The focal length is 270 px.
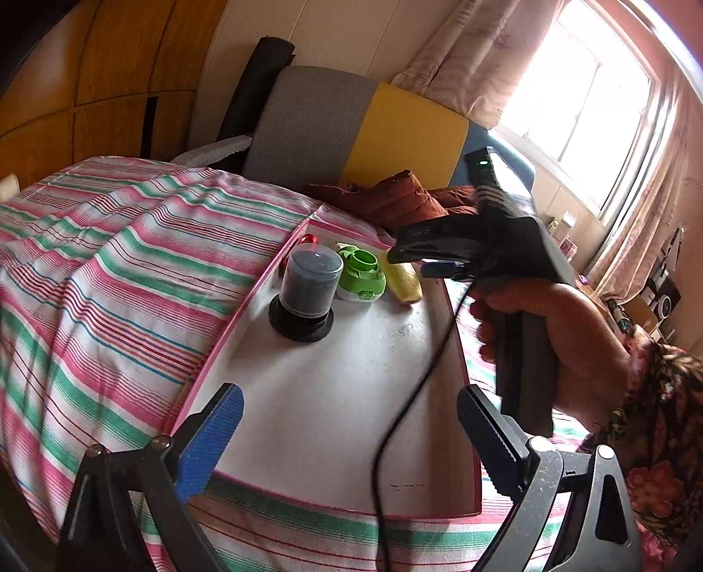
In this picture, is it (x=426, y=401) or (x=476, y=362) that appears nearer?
(x=426, y=401)

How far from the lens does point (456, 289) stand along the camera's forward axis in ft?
1.299

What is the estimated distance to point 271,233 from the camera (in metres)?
0.332

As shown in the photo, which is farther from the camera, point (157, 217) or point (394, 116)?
point (394, 116)

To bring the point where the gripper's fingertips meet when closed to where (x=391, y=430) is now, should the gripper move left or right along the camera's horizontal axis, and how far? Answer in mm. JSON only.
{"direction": "right", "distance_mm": 31}

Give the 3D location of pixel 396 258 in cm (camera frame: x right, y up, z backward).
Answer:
(4.9, 5.1, -27.1)

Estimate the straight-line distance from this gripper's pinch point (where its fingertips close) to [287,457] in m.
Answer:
0.071

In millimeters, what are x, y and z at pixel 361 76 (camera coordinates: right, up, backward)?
(46, 859, -728)

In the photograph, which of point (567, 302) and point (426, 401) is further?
point (426, 401)

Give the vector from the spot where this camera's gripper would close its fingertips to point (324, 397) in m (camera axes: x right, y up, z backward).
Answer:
(-0.018, -0.030, -0.058)

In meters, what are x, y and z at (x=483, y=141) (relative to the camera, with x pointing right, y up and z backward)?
(0.522, 0.645, -0.810)

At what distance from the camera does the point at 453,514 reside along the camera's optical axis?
13.7 cm

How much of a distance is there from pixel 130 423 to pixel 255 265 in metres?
0.202

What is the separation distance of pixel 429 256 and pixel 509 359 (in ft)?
0.368

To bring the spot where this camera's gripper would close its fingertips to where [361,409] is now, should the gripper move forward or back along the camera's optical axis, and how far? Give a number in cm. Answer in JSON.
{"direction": "forward", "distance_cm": 6.0}

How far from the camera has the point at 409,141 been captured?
0.820 metres

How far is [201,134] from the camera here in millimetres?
1015

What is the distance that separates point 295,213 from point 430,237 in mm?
272

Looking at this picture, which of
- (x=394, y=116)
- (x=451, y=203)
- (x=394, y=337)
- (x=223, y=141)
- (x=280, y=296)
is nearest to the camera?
(x=280, y=296)

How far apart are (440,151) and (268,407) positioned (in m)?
1.002

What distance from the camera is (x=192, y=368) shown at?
0.557 feet

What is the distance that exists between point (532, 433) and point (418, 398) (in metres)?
0.105

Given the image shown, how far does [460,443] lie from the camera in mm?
178

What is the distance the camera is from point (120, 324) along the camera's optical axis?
167 mm

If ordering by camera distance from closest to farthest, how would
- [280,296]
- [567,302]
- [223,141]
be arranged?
1. [567,302]
2. [280,296]
3. [223,141]

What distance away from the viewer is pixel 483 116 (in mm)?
772

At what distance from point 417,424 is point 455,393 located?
0.047m
